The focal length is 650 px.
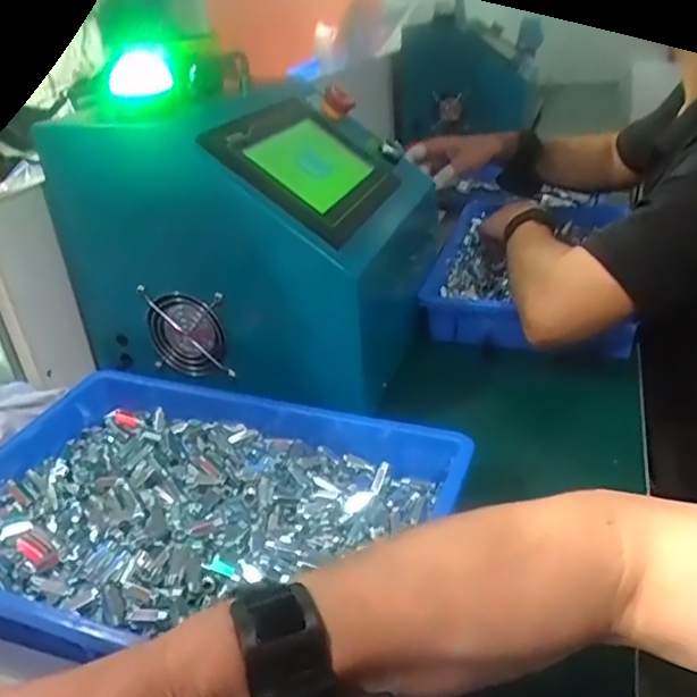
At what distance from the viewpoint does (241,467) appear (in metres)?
0.510

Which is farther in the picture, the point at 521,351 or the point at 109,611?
the point at 521,351

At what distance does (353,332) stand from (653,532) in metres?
0.294

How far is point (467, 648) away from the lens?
303 millimetres

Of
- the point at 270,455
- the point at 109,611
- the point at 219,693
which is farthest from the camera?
the point at 270,455

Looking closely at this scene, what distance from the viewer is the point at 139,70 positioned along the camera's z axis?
1.741ft

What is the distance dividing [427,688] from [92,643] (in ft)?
0.693

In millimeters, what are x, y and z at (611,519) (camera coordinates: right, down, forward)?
(129, 84, 317)

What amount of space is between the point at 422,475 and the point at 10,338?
1.356 ft

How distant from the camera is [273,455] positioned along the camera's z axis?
535 mm

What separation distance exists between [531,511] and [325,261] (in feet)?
0.889

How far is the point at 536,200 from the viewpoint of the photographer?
1.024 metres

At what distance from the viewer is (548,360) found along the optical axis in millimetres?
691

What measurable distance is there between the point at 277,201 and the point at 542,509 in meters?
0.332

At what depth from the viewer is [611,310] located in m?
0.577

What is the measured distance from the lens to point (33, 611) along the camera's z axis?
0.398 m

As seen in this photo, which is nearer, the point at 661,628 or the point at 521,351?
the point at 661,628

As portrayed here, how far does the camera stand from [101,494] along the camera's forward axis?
1.626ft

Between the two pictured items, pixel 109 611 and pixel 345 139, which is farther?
pixel 345 139

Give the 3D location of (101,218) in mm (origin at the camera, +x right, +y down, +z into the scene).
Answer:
(-221, -116, 578)

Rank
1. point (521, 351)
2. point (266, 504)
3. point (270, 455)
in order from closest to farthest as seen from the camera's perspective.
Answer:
point (266, 504) < point (270, 455) < point (521, 351)

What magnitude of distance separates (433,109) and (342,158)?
1.029 metres

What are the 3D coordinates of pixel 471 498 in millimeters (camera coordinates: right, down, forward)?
(154, 188, 805)
